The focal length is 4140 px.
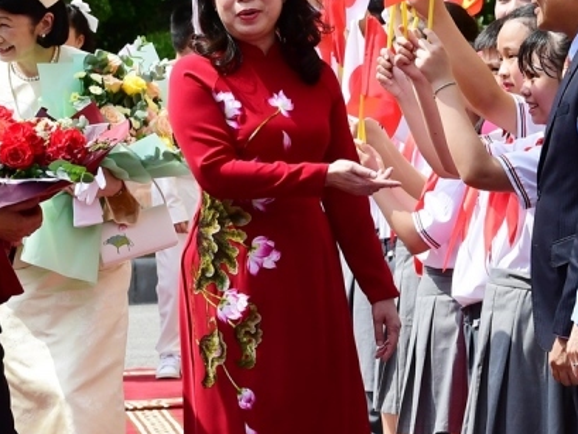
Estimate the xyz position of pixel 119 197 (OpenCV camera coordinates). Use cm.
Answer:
(-51, -6, 1257)

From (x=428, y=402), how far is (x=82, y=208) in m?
1.19

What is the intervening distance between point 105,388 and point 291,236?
260cm

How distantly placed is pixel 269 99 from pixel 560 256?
1203 mm

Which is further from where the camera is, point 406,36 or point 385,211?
point 385,211

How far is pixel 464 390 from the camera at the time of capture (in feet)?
39.9

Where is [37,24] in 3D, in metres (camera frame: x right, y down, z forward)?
(-0.78, -0.60, 12.86)

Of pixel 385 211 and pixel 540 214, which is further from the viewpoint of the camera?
pixel 385 211

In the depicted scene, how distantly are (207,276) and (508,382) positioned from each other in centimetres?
86

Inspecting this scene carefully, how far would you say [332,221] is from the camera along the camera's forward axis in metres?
10.7

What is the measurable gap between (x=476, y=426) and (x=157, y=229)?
2290 mm

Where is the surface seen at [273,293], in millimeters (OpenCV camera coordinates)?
(-39, 191, 10375)

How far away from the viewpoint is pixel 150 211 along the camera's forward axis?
13.0m

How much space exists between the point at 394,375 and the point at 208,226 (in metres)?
3.45

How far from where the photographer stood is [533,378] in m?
10.7

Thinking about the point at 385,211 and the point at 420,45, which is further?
the point at 385,211

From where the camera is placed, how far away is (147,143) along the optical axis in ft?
38.7

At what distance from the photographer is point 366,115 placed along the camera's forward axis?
42.9 ft

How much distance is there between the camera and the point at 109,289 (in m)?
13.1

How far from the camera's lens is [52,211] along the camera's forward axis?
41.5 feet

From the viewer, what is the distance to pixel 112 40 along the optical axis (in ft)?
129
